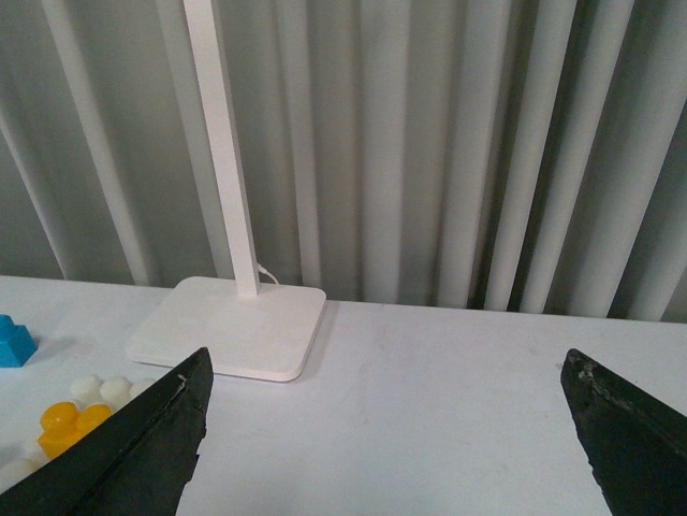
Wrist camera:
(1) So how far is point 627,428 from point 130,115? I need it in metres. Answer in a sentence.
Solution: The direct distance between point 627,428 and point 130,115 works out to 0.639m.
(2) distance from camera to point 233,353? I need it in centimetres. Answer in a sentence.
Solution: Point 233,353 has a depth from the camera of 48.2cm.
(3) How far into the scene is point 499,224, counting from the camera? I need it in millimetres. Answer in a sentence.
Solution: The estimated depth of point 499,224 from the camera is 537mm.
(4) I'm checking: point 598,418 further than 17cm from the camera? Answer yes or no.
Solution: no
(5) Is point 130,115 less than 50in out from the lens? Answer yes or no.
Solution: yes
